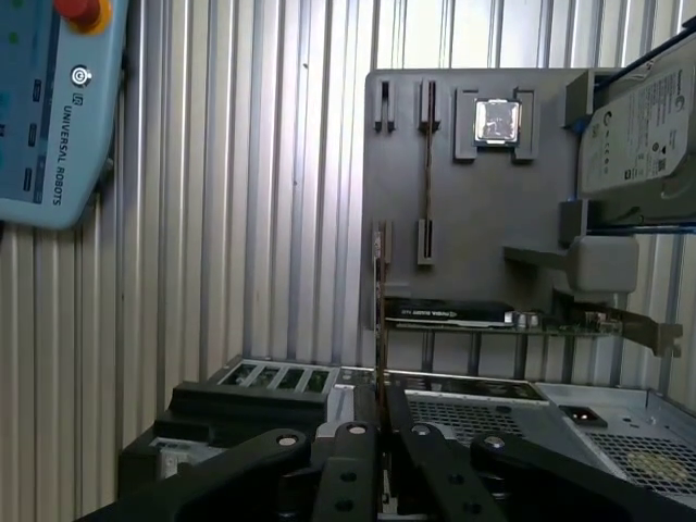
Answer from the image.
The camera sees the square silver processor near 497,119 at a depth of 0.33 meters.
As for point 218,419 and point 509,124, the farther away is point 509,124.
Point 333,73 is at a depth of 0.36 meters.
The z-distance from the camera to point 211,296 is 0.38 meters.
The real-world distance between point 211,296 and the square silver processor near 497,119 is approximately 0.28 meters.
From the viewpoint of this photo, point 320,446 is 0.11 meters away.
The camera sees point 582,215 at a depth of 0.31 meters.
